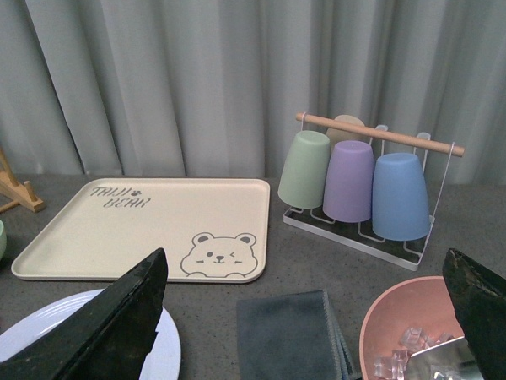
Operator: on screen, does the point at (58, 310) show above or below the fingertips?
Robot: below
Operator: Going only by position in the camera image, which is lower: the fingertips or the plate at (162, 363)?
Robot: the plate at (162, 363)
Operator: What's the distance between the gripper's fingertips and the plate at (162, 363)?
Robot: 0.328m
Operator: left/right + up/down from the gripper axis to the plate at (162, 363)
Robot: left by 0.123m and down by 0.274m
